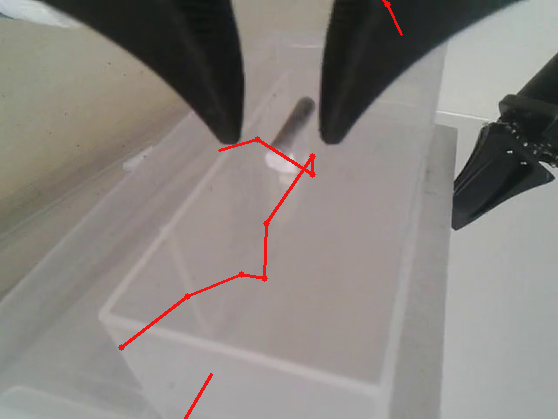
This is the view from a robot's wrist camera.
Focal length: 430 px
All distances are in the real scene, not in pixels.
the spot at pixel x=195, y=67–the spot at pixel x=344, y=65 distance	33 mm
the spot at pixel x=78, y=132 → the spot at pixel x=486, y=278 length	556 mm
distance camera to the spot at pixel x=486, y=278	614 mm
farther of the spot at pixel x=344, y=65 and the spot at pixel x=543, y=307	The spot at pixel x=543, y=307
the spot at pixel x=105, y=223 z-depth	310 mm
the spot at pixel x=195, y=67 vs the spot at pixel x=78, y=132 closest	The spot at pixel x=195, y=67
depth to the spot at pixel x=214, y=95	90 mm
